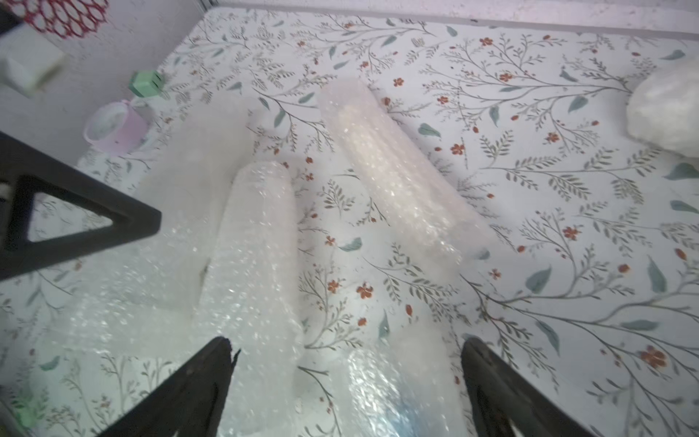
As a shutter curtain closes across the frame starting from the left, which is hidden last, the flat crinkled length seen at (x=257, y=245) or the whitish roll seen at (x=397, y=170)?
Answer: the whitish roll
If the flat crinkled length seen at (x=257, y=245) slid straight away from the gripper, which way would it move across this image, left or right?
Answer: left
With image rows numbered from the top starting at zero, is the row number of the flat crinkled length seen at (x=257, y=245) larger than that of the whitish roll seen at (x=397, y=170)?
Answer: yes
